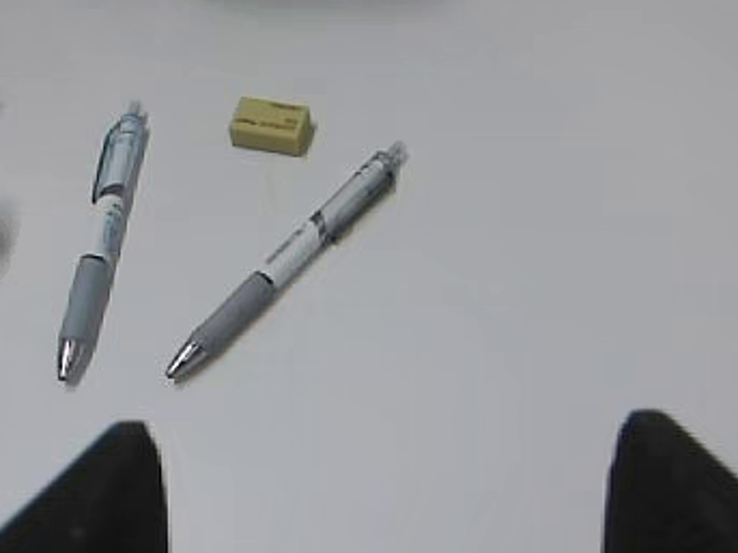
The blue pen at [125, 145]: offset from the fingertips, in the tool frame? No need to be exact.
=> Left: 11 centimetres, down: 6 centimetres, forward: 34 centimetres.
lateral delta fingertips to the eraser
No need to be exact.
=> Left: 5 centimetres.
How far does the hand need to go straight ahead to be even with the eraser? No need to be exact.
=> 35 centimetres.
